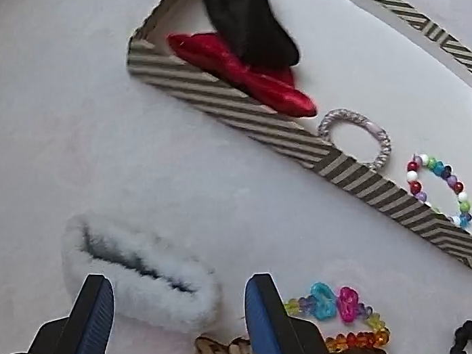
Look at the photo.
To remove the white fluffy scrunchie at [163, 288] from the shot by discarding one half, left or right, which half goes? left
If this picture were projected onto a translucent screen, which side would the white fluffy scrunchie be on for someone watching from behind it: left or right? right
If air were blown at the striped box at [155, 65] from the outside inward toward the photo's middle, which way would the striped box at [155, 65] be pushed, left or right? right
